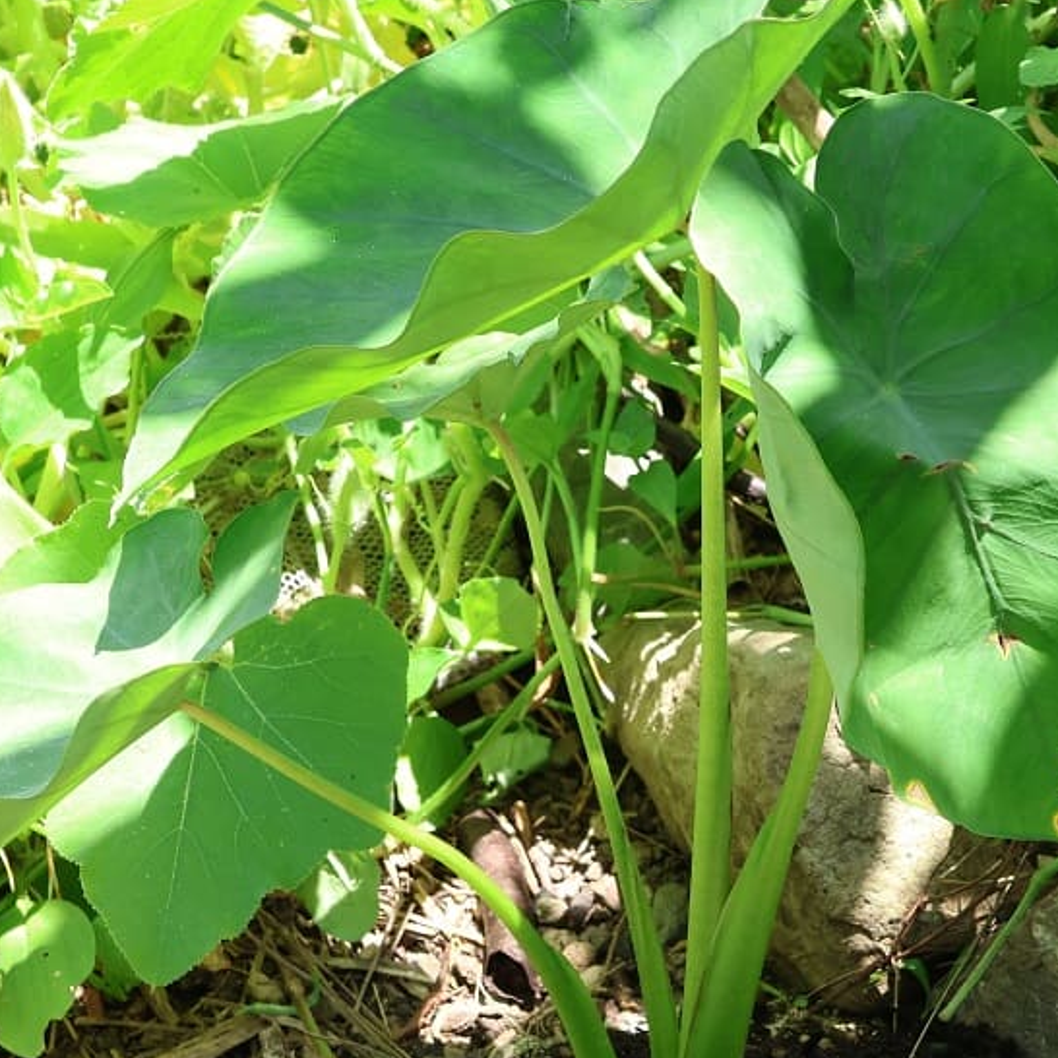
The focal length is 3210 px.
Query: What's the camera's distance to the green stem at (712, 673)?
Result: Estimated at 113 centimeters.
